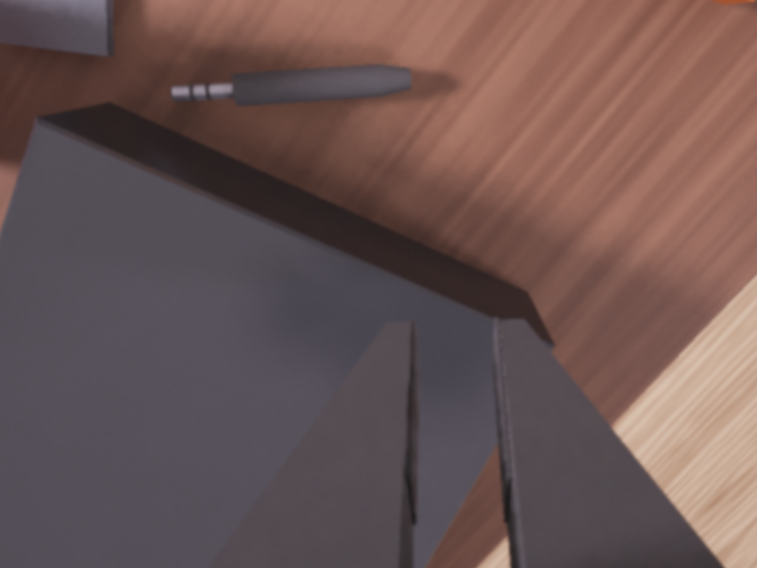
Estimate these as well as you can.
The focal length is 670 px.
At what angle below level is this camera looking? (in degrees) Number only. 70
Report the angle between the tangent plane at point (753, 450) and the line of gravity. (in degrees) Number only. 90
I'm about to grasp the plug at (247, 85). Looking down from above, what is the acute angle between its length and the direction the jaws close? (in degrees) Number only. 2
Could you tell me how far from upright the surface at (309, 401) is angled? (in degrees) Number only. 90
